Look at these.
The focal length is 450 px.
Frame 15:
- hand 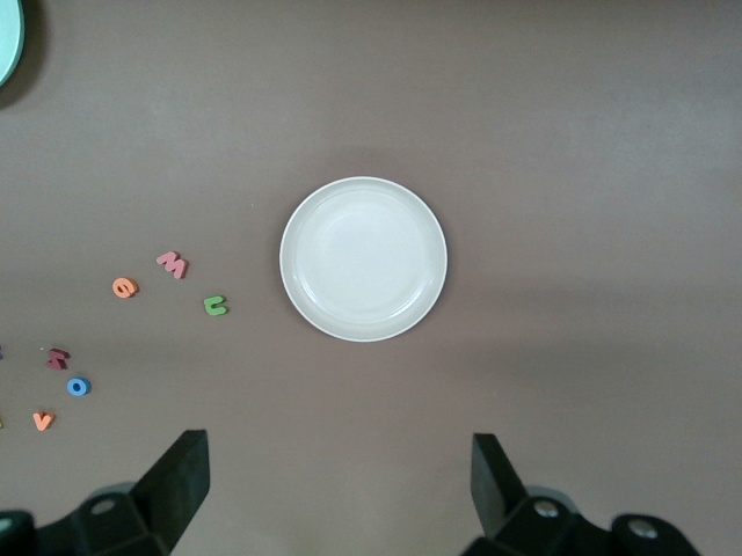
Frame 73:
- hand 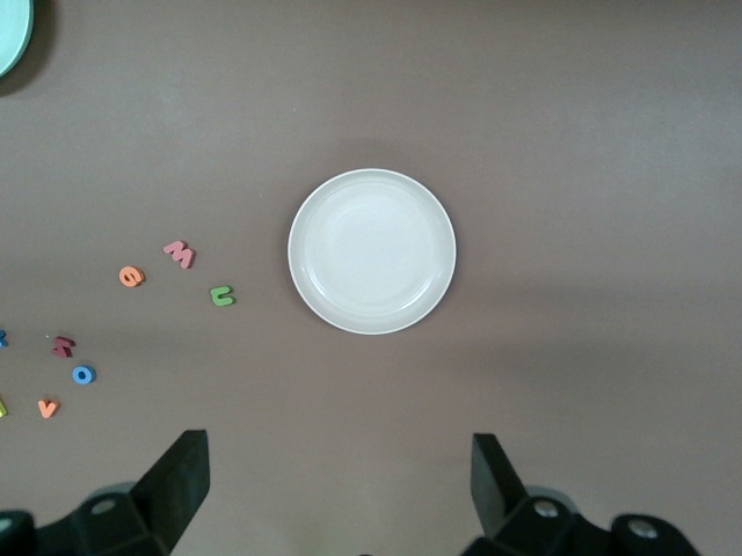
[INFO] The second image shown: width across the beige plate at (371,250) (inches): 7.9
